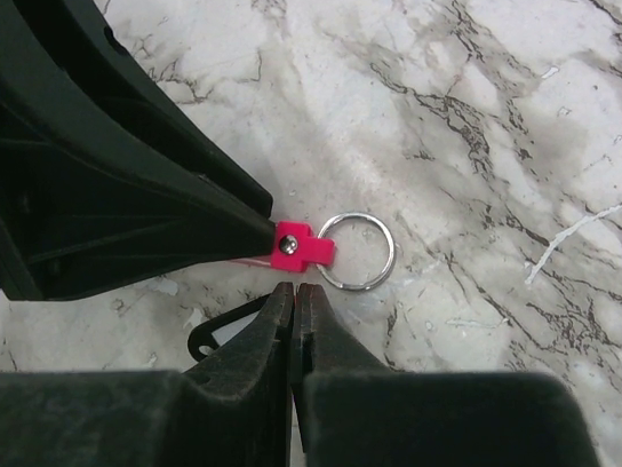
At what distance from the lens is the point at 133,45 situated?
0.752 feet

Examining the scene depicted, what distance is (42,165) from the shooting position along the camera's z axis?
0.393ft

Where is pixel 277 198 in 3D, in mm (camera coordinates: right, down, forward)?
(-14, -14, 185)

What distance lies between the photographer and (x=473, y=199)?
0.16 meters

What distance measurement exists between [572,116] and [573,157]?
0.053 feet

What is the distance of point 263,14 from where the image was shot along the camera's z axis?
0.695 ft

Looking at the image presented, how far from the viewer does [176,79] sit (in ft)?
0.71

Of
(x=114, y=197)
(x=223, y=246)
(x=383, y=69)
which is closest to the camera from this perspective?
(x=114, y=197)

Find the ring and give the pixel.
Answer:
(357, 214)

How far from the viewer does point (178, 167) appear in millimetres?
133

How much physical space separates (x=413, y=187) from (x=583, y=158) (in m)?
0.06

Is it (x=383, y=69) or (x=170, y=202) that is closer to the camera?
(x=170, y=202)

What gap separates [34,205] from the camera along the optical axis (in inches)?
5.11

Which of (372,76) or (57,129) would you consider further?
(372,76)

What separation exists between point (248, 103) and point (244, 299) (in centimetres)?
8.7

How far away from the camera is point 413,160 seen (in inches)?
6.83

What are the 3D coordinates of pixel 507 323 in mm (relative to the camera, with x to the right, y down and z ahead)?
(66, 30, 150)

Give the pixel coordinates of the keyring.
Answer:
(293, 246)

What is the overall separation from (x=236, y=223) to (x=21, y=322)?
0.13m
